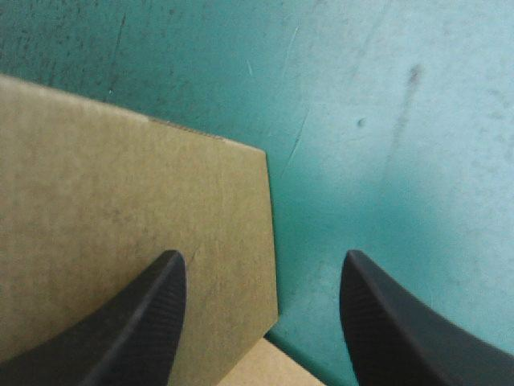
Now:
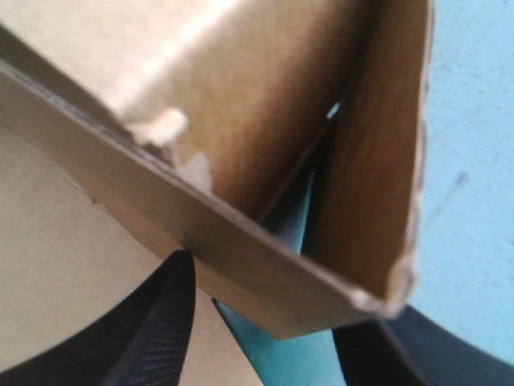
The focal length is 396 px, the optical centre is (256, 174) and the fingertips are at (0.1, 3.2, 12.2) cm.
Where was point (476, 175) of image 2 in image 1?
[431, 61]
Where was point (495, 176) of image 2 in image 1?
[453, 50]
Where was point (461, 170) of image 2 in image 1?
[412, 65]
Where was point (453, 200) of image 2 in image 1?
[414, 103]
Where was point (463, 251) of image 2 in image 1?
[443, 154]
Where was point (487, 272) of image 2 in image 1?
[477, 162]
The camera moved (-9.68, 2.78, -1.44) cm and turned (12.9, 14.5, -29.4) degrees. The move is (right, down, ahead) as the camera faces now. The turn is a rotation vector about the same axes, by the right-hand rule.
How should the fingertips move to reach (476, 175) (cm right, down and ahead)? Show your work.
Match in image 1: (431, 61)
Lens distortion: small
Corrected for the turn = (431, 61) rotated by (-12.9, -14.5, 29.4) degrees = (331, 221)
Parallax in x = 331 - 476 = -145 px
Pixels from centre = 331 - 256 = 75 px
Depth = (focal length * move right - pixels from centre * move ahead) / parallax = (396 * (-9.68) - 75 * (-1.44)) / (-145) = (-3833.28 - (-108)) / (-145) = -3725.28 / (-145) = 25.7 cm
Right of the camera ~ 14.1 cm
Down from the camera ~ 0.1 cm
From the fingertips = (right, down, depth) - fingertips = (14.1, 0.1, 25.7) - (0.1, 3.2, 12.2) = (14.0, -3.1, 13.5) cm
Between the fingers? no
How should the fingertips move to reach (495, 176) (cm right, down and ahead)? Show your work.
Match in image 1: (453, 50)
Lens distortion: small
Corrected for the turn = (453, 50) rotated by (-12.9, -14.5, 29.4) degrees = (350, 222)
Parallax in x = 350 - 495 = -145 px
Pixels from centre = 350 - 256 = 94 px
Depth = (focal length * move right - pixels from centre * move ahead) / parallax = (396 * (-9.68) - 94 * (-1.44)) / (-145) = (-3833.28 - (-135.36)) / (-145) = -3697.92 / (-145) = 25.5 cm
Right of the camera ~ 15.2 cm
Down from the camera ~ 0.1 cm
From the fingertips = (right, down, depth) - fingertips = (15.2, 0.1, 25.5) - (0.1, 3.2, 12.2) = (15.1, -3.1, 13.3) cm
Between the fingers? no
